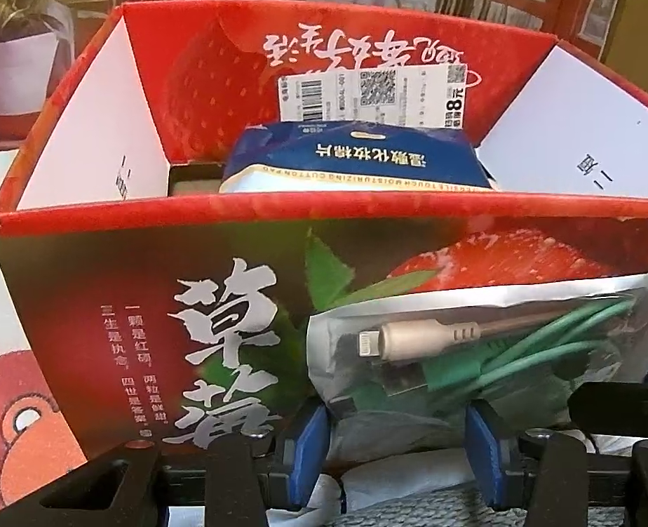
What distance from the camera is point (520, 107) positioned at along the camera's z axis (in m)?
0.34

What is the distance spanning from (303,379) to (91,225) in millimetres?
80

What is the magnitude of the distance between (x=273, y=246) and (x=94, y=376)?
67 mm

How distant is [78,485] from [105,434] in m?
0.09

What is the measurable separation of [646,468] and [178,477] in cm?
8.5

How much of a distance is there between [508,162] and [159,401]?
0.28m

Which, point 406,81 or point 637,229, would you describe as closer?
point 637,229

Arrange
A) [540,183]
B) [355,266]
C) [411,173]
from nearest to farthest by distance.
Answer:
1. [355,266]
2. [411,173]
3. [540,183]

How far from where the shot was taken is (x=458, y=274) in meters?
0.14

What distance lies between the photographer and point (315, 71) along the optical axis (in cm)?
30.8

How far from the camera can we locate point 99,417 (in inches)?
5.94

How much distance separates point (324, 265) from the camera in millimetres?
129

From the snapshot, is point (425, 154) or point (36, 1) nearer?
point (425, 154)

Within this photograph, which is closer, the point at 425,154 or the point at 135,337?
the point at 135,337

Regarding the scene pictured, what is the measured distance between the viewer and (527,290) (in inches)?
5.32

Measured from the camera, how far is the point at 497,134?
1.153 ft

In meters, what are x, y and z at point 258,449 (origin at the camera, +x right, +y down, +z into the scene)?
(-0.014, 0.037, 0.101)

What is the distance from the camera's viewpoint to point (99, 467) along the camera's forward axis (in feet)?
0.28

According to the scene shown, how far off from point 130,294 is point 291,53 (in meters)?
0.22

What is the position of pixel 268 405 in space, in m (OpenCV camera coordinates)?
(-0.018, 0.045, 0.162)

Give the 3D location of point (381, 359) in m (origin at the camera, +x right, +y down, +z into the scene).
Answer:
(0.015, 0.025, 0.137)

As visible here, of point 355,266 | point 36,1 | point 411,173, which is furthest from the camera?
point 36,1

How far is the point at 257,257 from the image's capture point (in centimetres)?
12.3
